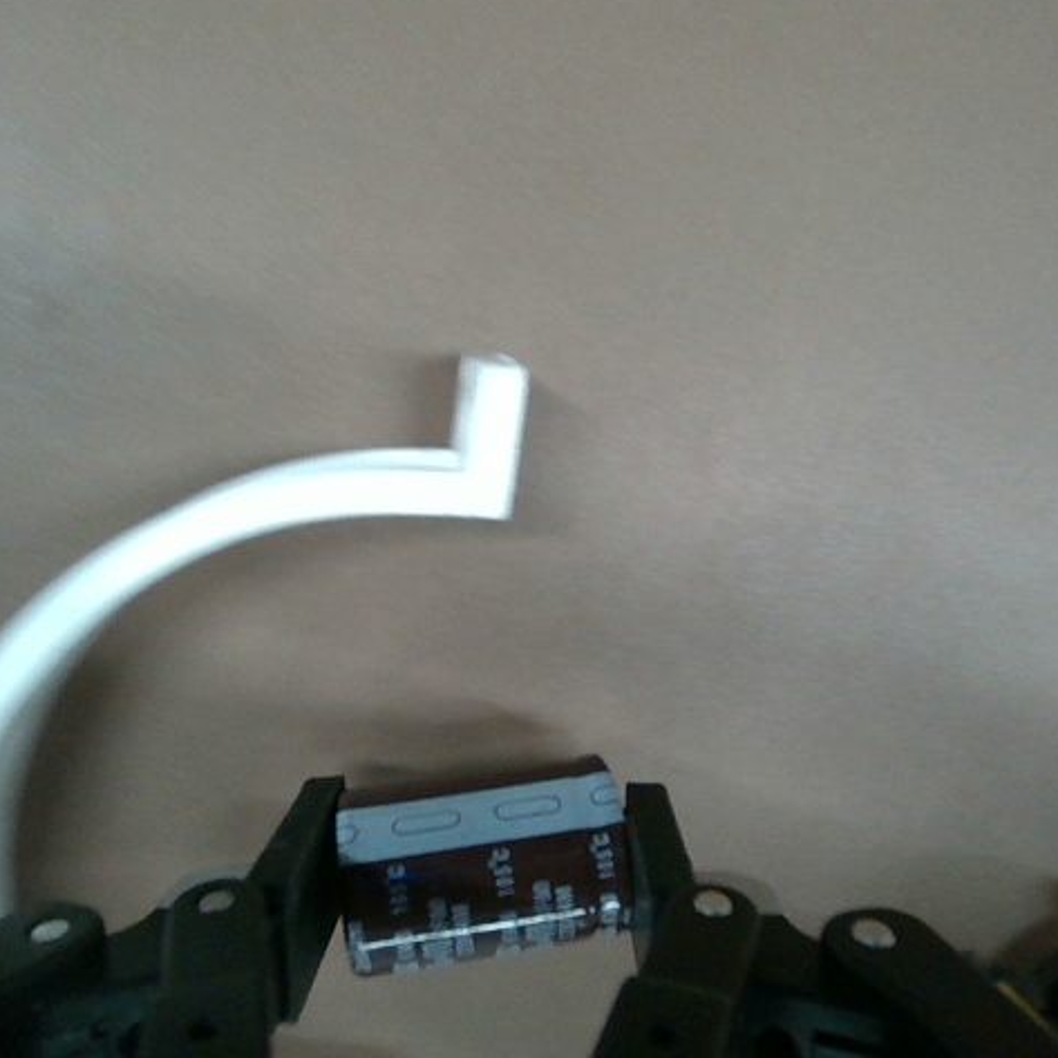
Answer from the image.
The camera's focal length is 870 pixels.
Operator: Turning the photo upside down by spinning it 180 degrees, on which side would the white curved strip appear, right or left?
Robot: Right
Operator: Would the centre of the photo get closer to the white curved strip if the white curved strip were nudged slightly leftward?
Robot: No
